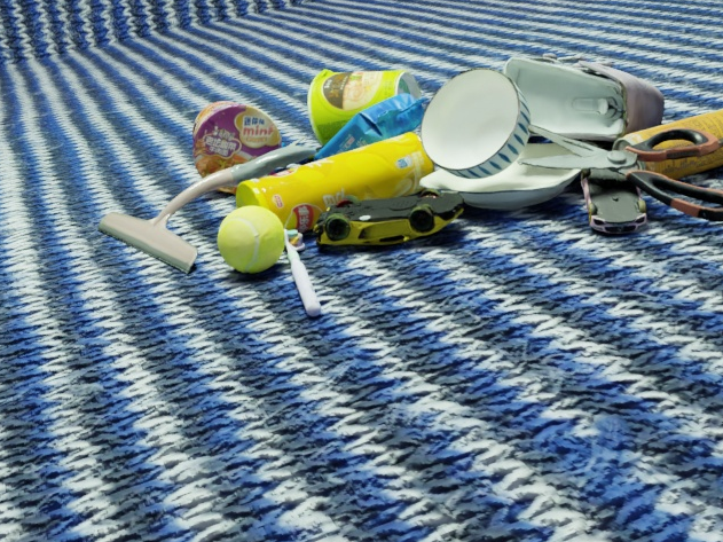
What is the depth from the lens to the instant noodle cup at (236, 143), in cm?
132.6
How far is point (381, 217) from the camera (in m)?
1.024
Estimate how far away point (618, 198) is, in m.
0.994
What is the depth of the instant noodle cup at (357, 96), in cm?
137.7
